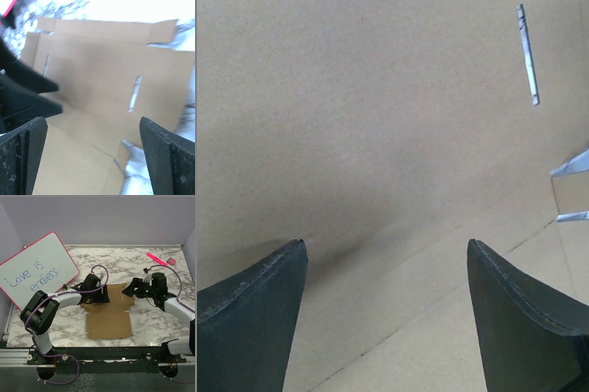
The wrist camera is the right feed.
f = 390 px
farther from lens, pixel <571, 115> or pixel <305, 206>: pixel <571, 115>
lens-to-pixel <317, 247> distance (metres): 0.16
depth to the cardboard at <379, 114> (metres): 0.16
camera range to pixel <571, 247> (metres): 0.24
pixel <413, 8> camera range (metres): 0.16
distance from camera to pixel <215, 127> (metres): 0.14
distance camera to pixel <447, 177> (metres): 0.19
